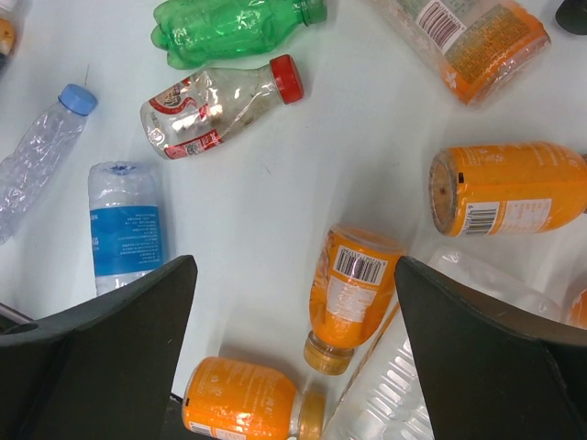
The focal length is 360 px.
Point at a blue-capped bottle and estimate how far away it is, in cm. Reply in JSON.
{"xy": [127, 242], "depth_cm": 33.6}
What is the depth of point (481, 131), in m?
0.285
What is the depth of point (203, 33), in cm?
32.1
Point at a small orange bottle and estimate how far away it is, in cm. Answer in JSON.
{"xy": [512, 188], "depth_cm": 21.7}
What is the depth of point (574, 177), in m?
0.216
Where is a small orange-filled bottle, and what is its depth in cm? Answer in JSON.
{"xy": [237, 401], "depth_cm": 29.2}
